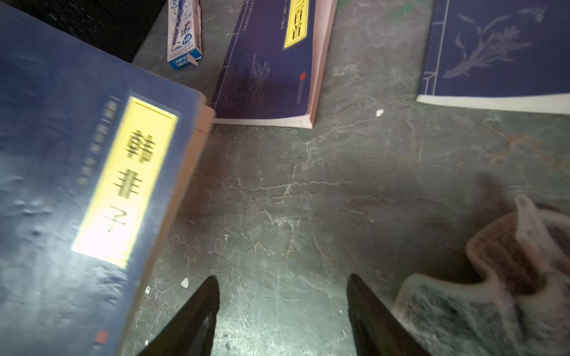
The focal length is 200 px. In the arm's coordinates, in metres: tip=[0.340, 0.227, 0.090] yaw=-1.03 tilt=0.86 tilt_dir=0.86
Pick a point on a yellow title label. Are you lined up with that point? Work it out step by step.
Yellow title label: at (111, 223)
Spot straight below the gripper: (314, 273)
Error right in the picture ≈ -0.099 m
Error up in the picture ≈ 0.029 m
Picture right, in the arm's axes = (cos(yaw), sin(yaw)) = (cos(-1.03), sin(-1.03)) = (0.515, -0.857)
Picture up, in the arm's axes = (-sin(yaw), cos(yaw)) = (0.857, 0.515)
Move = error right × picture right + error up × picture up = -0.099 × (0.515, -0.857) + 0.029 × (0.857, 0.515) = (-0.026, 0.100) m
New position = tip + move = (0.340, 0.227) + (-0.026, 0.100) = (0.314, 0.327) m
Distance to move = √((-0.026)² + 0.100²) = 0.103 m
Lined up (within 0.02 m)? 0.103 ≥ 0.02, so no
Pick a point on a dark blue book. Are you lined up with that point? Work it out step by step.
Dark blue book: at (497, 55)
Spot straight below the gripper: (314, 273)
Error right in the picture ≈ 0.151 m
Error up in the picture ≈ 0.150 m
Picture right, in the arm's axes = (cos(yaw), sin(yaw)) = (cos(-1.03), sin(-1.03)) = (0.515, -0.857)
Picture up, in the arm's axes = (-sin(yaw), cos(yaw)) = (0.857, 0.515)
Move = error right × picture right + error up × picture up = 0.151 × (0.515, -0.857) + 0.150 × (0.857, 0.515) = (0.206, -0.052) m
New position = tip + move = (0.340, 0.227) + (0.206, -0.052) = (0.546, 0.175) m
Distance to move = √(0.206² + (-0.052)²) = 0.212 m
Lined up (within 0.02 m)? 0.212 ≥ 0.02, so no
